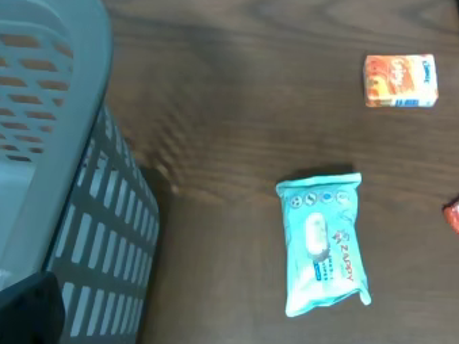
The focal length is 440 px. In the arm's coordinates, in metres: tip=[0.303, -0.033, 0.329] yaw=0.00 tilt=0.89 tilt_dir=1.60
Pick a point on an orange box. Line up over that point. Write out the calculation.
Orange box: at (398, 75)
Spot straight below the gripper: (278, 336)
Error right in the picture ≈ 0.131 m
Error up in the picture ≈ 0.259 m
Picture right, in the arm's axes = (cos(yaw), sin(yaw)) = (cos(0.00), sin(0.00)) = (1.000, 0.000)
Picture up, in the arm's axes = (-sin(yaw), cos(yaw)) = (0.000, 1.000)
Move = error right × picture right + error up × picture up = 0.131 × (1.000, 0.000) + 0.259 × (0.000, 1.000) = (0.131, 0.259) m
New position = tip + move = (0.303, -0.033) + (0.131, 0.259) = (0.434, 0.226) m
Distance to move = √(0.131² + 0.259²) = 0.290 m
Lined up before the move (within 0.02 m)? 0.290 ≥ 0.02, so no
